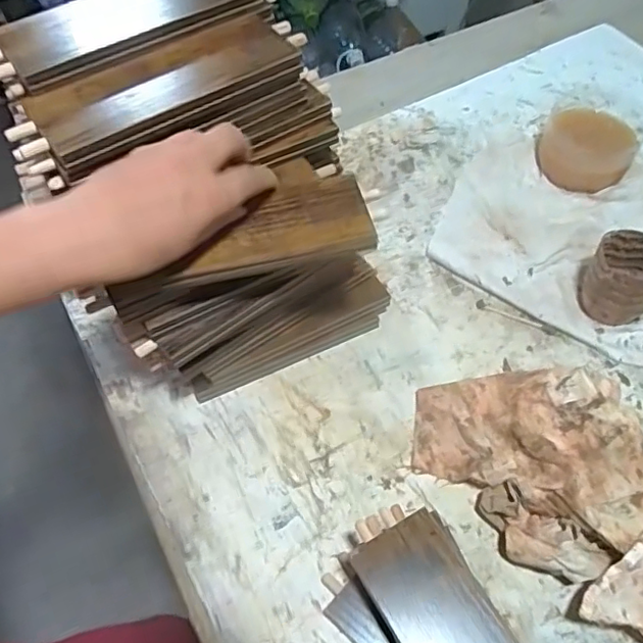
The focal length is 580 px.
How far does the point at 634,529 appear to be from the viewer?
0.414 metres

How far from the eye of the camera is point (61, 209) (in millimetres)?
336

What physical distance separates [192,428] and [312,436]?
0.350ft

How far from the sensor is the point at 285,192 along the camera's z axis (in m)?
0.444

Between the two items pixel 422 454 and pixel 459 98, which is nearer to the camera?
pixel 422 454

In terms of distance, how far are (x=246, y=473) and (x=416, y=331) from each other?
0.209m

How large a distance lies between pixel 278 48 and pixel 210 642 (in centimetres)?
43.9

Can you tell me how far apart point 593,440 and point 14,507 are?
1.516 meters

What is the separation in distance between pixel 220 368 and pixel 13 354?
138.5 centimetres

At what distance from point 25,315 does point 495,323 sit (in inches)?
58.00

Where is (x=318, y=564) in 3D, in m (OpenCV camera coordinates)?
(-0.002, 0.189, 0.438)

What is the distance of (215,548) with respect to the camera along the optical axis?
1.474ft

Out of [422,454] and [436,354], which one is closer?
[422,454]

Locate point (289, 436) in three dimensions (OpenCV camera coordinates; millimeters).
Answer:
(-28, 101, 505)

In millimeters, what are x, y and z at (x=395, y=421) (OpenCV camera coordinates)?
(66, 89, 508)

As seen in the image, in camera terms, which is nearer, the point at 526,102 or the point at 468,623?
the point at 468,623

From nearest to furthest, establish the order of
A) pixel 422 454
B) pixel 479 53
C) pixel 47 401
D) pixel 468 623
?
pixel 468 623, pixel 422 454, pixel 479 53, pixel 47 401

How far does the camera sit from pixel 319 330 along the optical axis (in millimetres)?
542

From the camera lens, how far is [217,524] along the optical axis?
46.1 cm

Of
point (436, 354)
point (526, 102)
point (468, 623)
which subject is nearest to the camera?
point (468, 623)

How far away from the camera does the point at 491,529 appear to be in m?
0.452

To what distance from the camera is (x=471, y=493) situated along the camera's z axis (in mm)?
467

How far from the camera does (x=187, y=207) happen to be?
0.351 m
